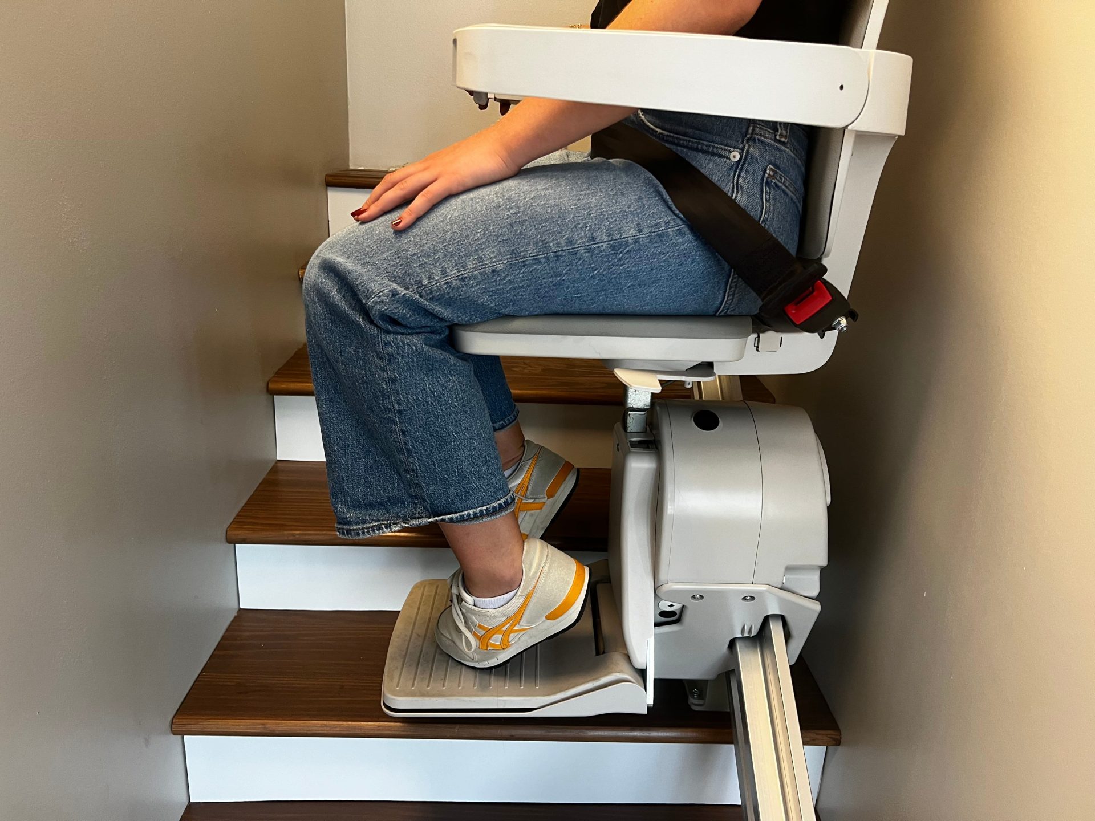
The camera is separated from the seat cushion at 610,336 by 1.45 meters.
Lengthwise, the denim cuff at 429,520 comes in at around 0.22 meters.
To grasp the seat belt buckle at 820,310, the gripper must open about 0.06 meters.
